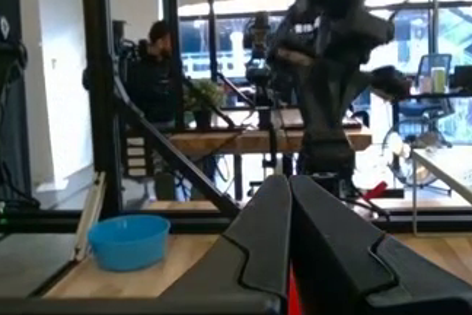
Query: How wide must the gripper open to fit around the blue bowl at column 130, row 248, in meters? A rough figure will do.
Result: 0.11
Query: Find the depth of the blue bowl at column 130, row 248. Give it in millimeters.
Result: 644
